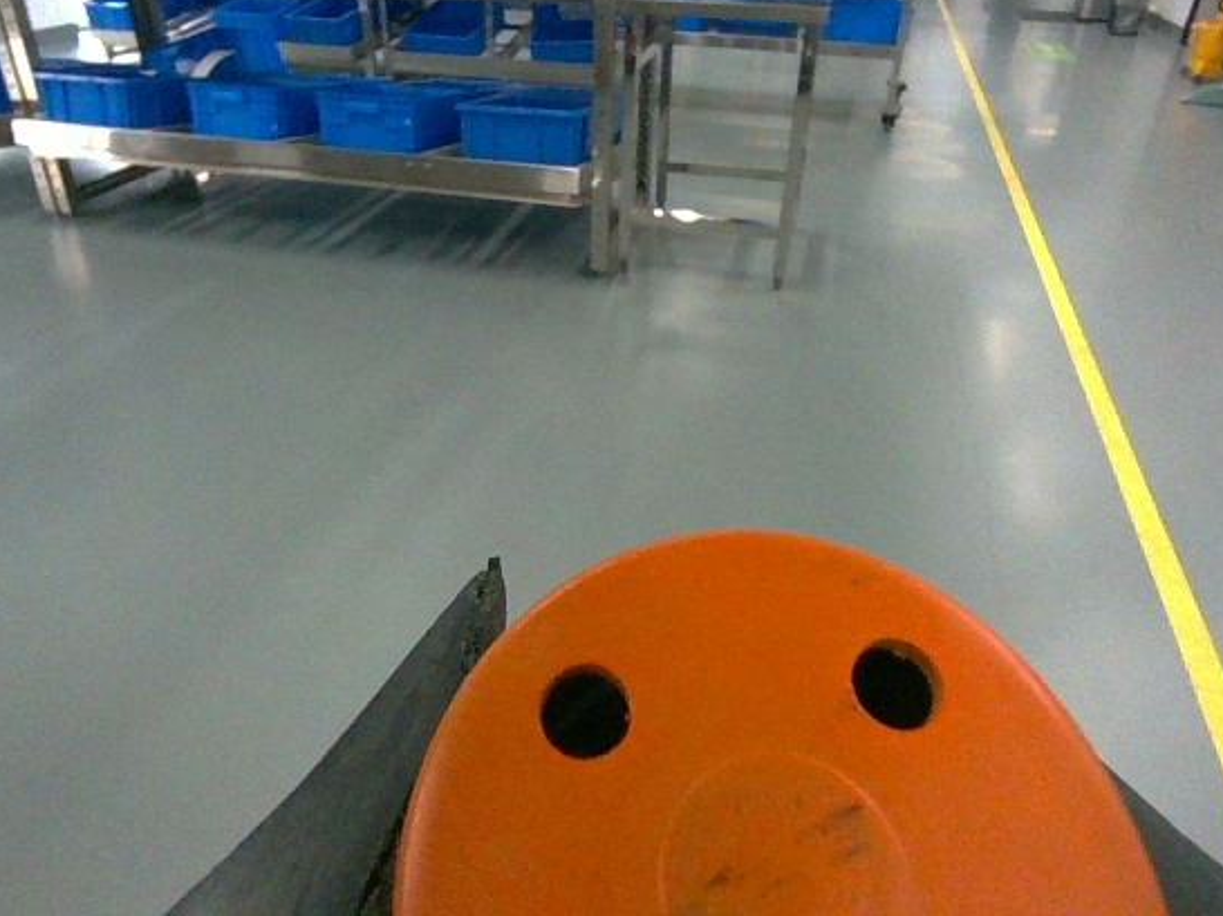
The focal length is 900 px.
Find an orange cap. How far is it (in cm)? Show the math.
Pixel: (780, 751)
Opposite edges: (442, 723), (1076, 723)
Size in pixels = 1076 - 442 = 634 px
True size ≈ 5.3 cm
Depth = focal length × true size / size in pixels = 900 × 5.3 / 634 = 7.5 cm
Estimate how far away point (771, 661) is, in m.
0.073
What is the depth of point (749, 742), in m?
0.073
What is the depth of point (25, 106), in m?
2.899
